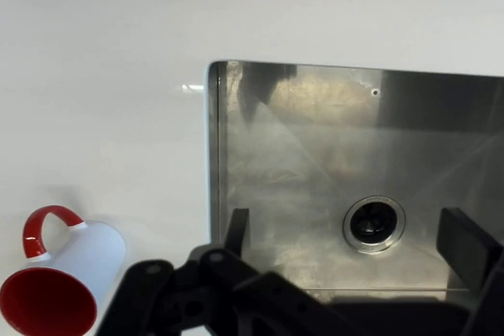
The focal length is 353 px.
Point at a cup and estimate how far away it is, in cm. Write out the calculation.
Location: (89, 260)
Edge pixels: (27, 264), (105, 297)
Span in the image = √((105 - 27)² + (297 - 264)²) = 85 px
Physical span ≈ 7.8 cm
Distance = focal length × physical span / span in the image = 353 × 7.8 / 85 = 32.4 cm
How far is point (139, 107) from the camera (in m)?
0.380
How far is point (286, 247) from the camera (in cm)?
64.9
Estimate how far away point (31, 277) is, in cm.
33.2
